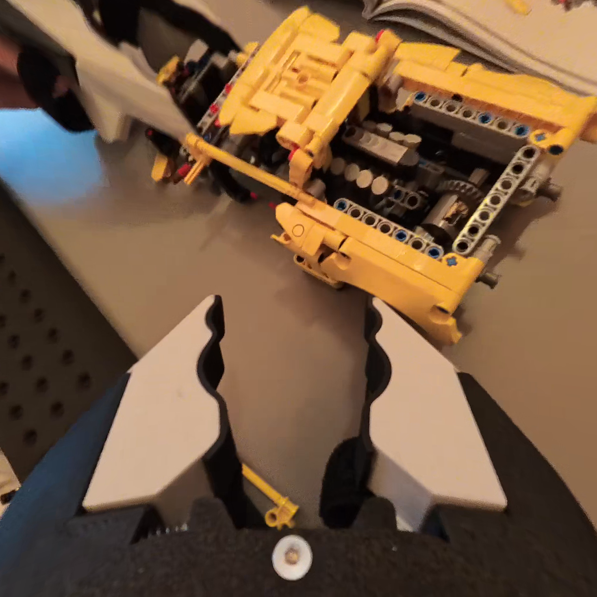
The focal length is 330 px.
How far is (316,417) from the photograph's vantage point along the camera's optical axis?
0.174m

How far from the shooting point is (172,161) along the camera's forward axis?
24.3 centimetres

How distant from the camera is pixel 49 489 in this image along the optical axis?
0.194 feet

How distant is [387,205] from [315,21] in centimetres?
10.0

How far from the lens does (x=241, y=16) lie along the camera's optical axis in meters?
0.284

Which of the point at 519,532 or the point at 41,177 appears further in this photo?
the point at 41,177

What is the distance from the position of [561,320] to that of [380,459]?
0.481 ft

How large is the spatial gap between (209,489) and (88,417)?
0.034 metres

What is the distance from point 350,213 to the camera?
0.513ft

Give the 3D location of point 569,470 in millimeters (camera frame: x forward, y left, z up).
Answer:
(139, -121, -77)

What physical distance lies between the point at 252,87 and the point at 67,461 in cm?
17.4

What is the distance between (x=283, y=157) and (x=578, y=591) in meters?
0.189

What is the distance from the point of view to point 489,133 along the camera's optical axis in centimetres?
15.3

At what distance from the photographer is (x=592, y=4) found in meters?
0.201

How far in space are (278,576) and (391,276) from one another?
11.6 centimetres

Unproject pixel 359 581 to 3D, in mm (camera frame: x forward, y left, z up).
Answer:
(43, -9, -41)

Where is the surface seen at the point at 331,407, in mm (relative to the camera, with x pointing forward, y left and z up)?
(174, -18, -61)

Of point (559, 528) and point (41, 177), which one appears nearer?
point (559, 528)

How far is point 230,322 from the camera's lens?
20.6 cm

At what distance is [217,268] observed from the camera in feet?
0.724
